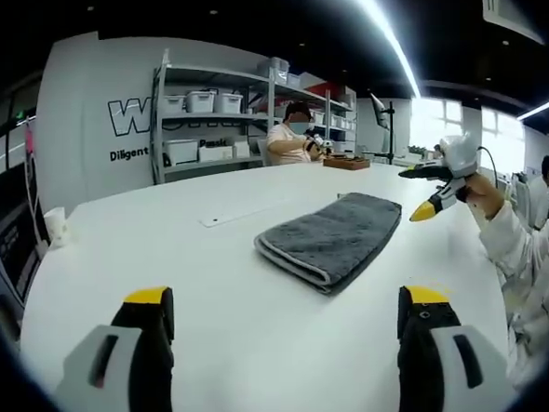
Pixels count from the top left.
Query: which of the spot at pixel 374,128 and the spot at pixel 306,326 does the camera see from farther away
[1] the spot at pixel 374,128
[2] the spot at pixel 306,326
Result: [1] the spot at pixel 374,128
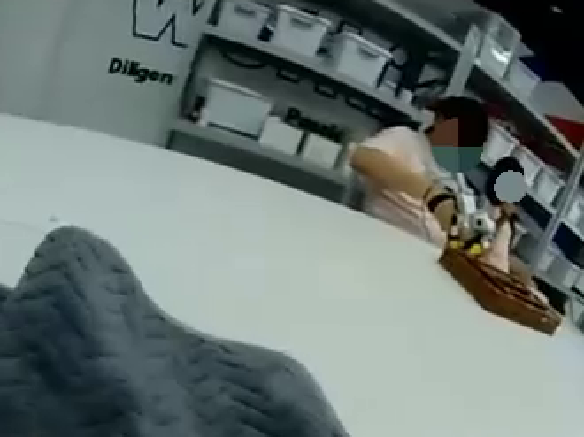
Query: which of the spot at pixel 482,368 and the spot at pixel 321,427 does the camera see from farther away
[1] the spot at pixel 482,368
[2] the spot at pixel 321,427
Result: [1] the spot at pixel 482,368
